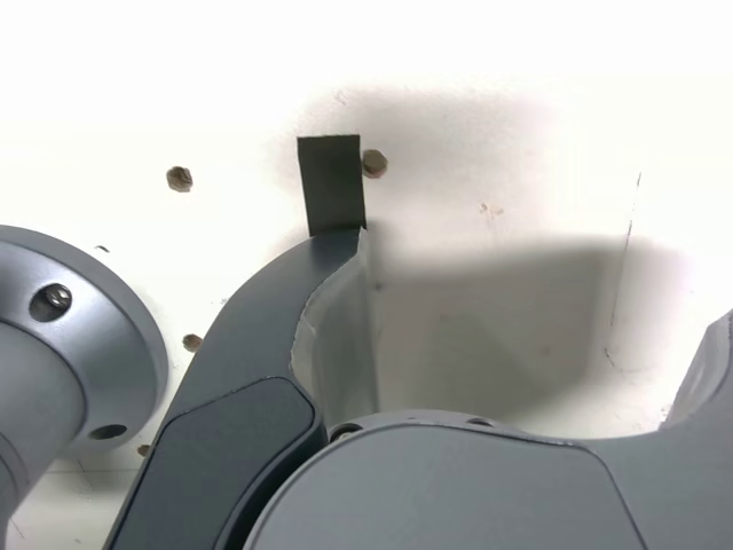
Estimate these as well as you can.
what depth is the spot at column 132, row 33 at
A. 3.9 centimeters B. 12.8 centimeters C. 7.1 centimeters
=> B.
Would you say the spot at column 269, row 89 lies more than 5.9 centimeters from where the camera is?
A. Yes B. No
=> A.
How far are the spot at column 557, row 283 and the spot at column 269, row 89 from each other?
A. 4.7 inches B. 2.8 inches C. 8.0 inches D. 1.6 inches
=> A.
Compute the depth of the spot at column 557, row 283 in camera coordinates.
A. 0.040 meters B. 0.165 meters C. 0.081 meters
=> B.
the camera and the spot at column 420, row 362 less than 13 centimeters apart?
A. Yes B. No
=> B.
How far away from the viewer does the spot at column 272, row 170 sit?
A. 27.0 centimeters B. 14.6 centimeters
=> B.
